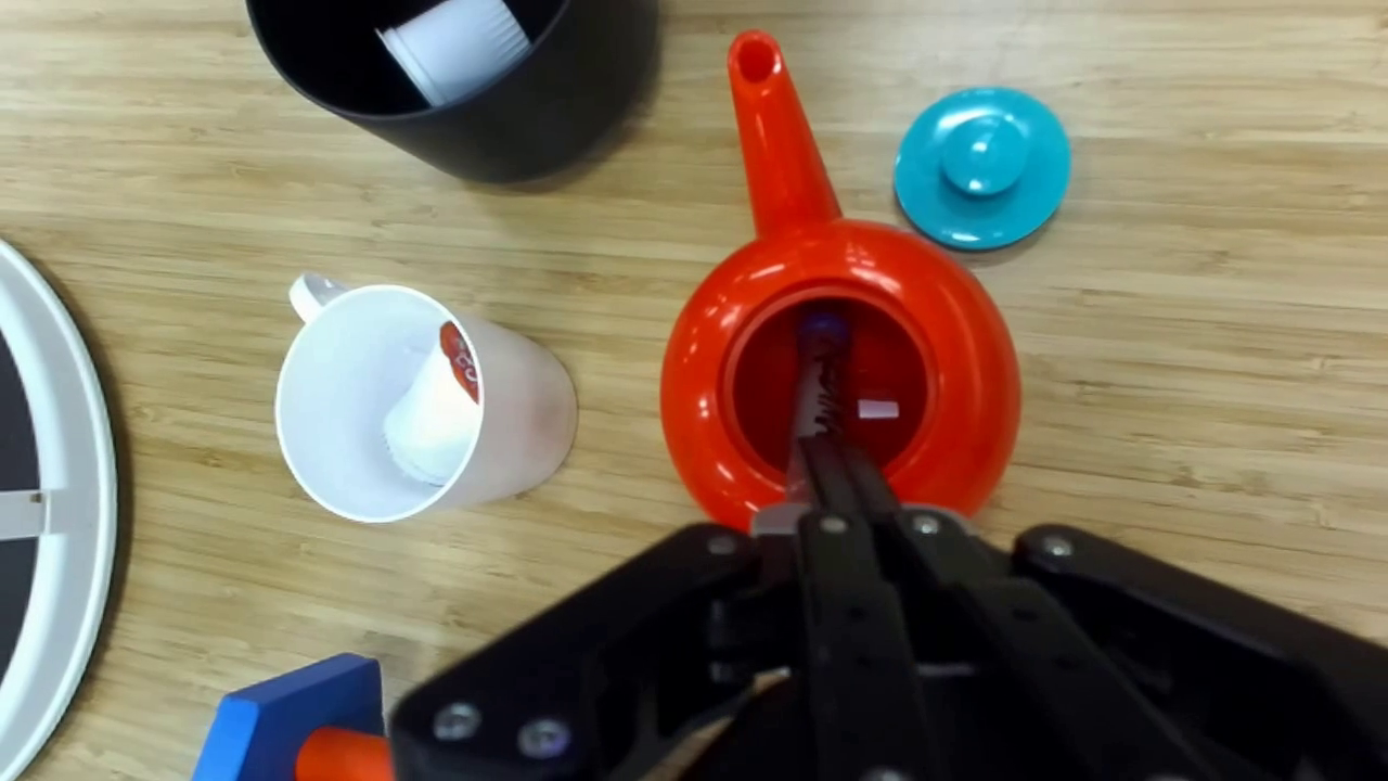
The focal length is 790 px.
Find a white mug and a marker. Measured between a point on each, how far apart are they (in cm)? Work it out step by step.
White mug: at (522, 408), depth ≈ 26.0 cm
Marker: at (817, 379), depth ≈ 21.4 cm
Difference across the image ≈ 9.0 cm
Depth difference = 26.0 - 21.4 = 4.6 cm
Straight-line distance = sqrt(difference across the image^2 + depth difference^2) = sqrt(9.0^2 + 4.6^2) = 10.1 cm
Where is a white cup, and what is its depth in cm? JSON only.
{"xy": [433, 421], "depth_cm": 27.0}
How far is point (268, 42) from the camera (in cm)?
25.7
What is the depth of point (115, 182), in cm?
37.9
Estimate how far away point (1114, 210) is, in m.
0.270
